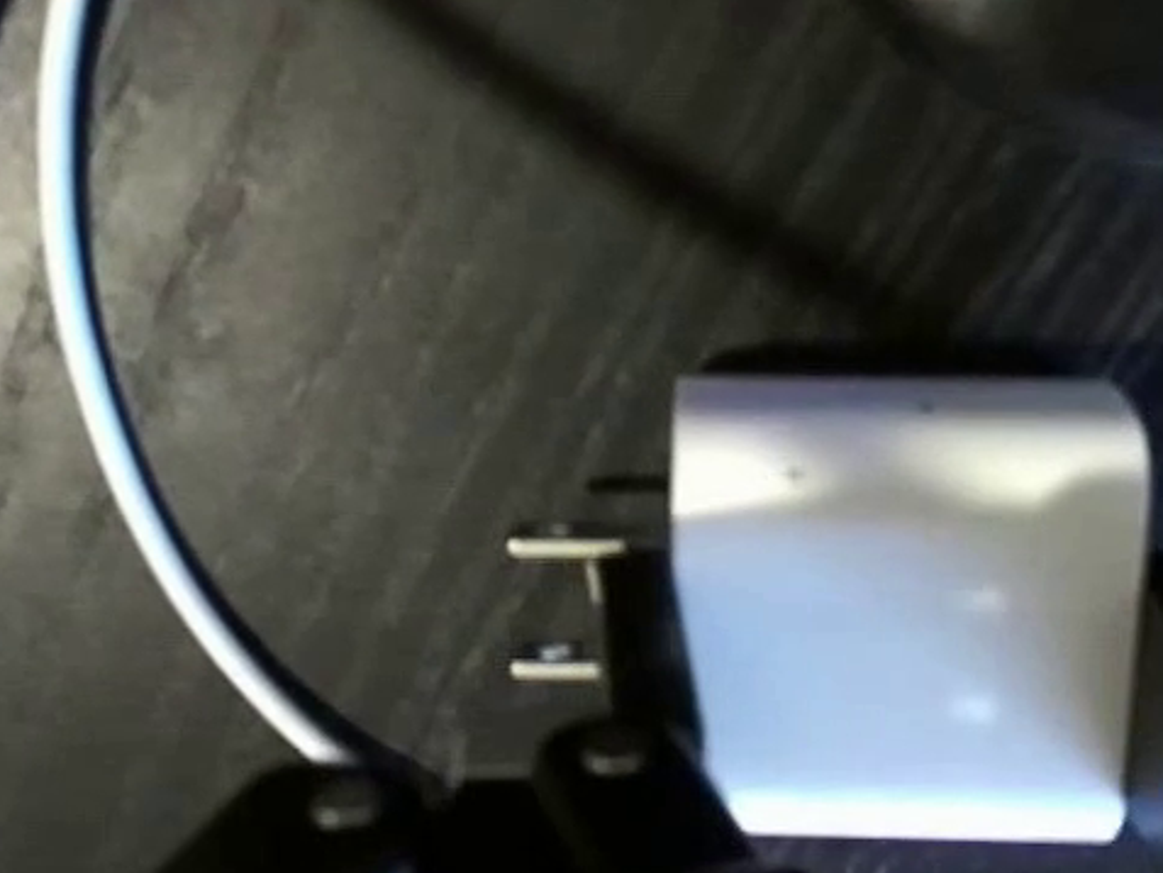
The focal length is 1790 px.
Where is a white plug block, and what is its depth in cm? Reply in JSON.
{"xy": [903, 510], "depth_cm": 15.7}
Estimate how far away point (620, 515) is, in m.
0.187
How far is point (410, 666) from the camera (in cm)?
19.4
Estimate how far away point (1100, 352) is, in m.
0.179
